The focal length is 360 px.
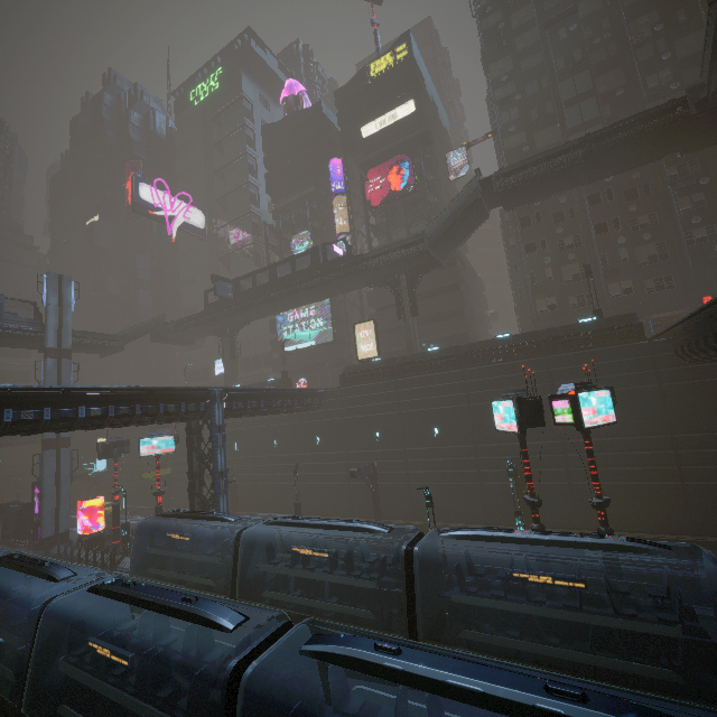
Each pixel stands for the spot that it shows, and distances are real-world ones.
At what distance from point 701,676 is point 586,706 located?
29.5ft

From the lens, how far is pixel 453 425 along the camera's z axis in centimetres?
2912

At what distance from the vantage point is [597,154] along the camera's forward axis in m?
26.5

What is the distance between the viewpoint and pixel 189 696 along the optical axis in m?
7.55

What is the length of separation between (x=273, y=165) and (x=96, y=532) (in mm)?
53740

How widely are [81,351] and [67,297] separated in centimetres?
759

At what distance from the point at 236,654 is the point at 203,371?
6567cm

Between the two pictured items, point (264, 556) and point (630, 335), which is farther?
point (630, 335)

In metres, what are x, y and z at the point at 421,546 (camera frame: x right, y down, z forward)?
(2.20, 6.53, 12.48)

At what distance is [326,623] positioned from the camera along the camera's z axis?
13133 mm

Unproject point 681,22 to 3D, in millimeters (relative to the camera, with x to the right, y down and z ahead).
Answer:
(29385, -30506, 32594)

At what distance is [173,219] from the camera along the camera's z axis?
212ft

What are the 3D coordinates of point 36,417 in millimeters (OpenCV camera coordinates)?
(-14375, 2625, 16000)

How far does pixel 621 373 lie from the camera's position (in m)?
23.9

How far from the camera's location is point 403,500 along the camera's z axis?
30734 millimetres

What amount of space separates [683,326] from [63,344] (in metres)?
51.3

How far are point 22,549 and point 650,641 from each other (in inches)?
1900

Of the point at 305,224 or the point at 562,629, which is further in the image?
the point at 305,224

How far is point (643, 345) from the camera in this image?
23203mm

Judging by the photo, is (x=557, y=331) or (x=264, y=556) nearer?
(x=264, y=556)

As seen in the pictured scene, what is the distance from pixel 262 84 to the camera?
74.6 meters

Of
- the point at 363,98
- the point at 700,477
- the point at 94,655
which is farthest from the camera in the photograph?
the point at 363,98

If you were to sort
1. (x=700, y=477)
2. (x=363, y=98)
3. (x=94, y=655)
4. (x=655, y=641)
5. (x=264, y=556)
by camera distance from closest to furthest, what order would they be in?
(x=94, y=655) < (x=655, y=641) < (x=264, y=556) < (x=700, y=477) < (x=363, y=98)
